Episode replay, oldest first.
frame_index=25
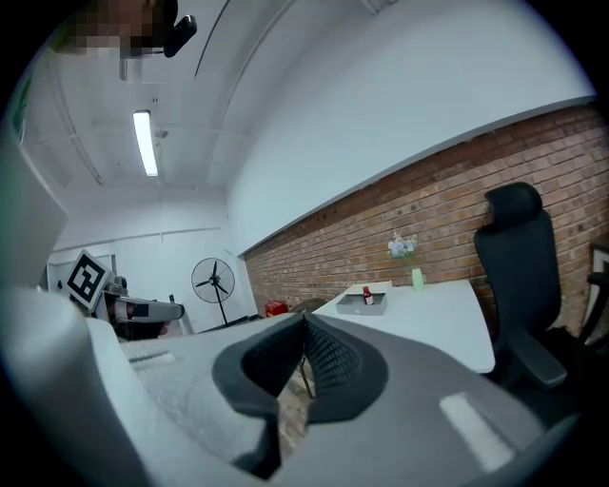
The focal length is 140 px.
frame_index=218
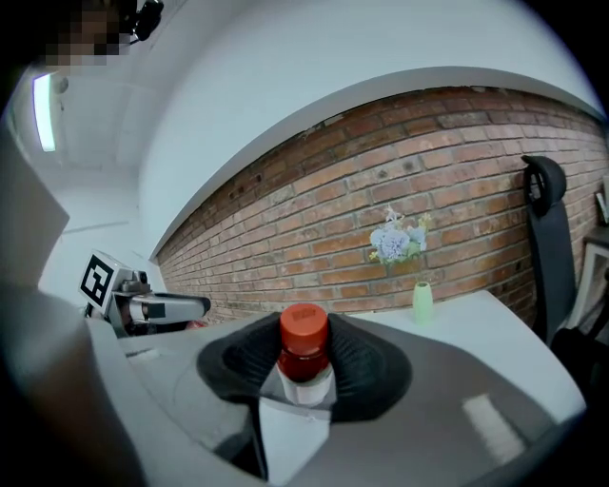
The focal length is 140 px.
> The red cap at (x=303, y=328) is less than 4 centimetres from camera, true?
no
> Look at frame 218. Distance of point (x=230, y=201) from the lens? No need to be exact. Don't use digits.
sixty-eight centimetres
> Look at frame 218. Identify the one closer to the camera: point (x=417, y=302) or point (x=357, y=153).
point (x=417, y=302)
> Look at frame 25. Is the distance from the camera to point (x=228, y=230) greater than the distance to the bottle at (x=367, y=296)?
yes
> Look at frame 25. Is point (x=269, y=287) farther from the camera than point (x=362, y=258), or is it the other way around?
point (x=269, y=287)
